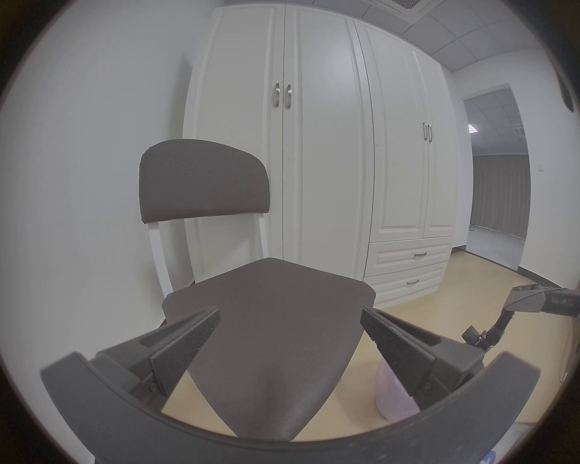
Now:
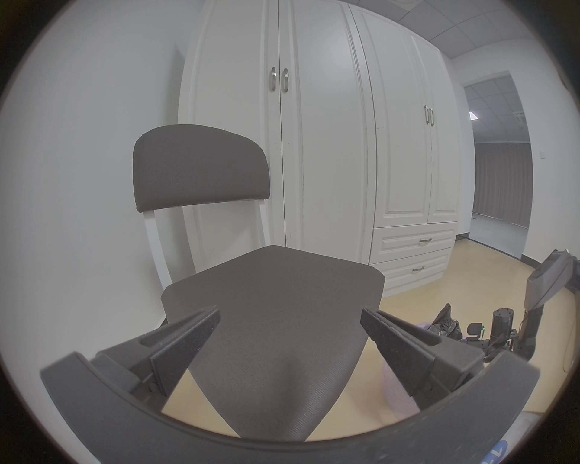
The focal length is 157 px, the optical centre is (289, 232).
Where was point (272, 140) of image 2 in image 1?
[274, 156]
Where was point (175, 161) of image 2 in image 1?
[179, 175]
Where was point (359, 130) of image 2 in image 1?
[358, 148]
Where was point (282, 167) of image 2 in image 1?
[282, 182]
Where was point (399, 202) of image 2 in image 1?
[395, 217]
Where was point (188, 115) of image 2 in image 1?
[193, 127]
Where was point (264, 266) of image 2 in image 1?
[262, 279]
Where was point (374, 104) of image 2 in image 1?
[373, 121]
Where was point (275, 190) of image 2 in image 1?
[274, 204]
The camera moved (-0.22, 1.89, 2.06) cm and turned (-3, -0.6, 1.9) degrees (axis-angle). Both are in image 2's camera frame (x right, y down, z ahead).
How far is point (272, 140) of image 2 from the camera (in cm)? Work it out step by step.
Match in image 1: (274, 156)
Lens distortion: too large to triangulate
Depth ≈ 51.2 cm
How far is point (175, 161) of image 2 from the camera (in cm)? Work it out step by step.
Match in image 1: (179, 175)
Lens distortion: too large to triangulate
Depth ≈ 27.8 cm
